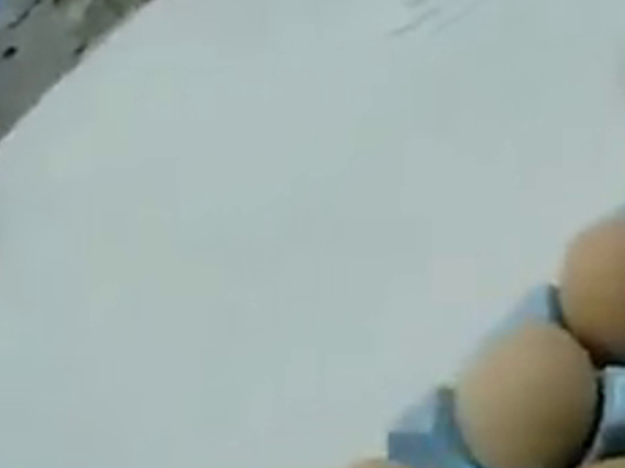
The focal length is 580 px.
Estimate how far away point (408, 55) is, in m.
0.356
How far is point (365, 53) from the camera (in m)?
0.382
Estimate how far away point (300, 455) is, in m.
0.229
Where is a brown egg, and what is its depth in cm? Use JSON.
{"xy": [528, 390], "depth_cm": 14.8}
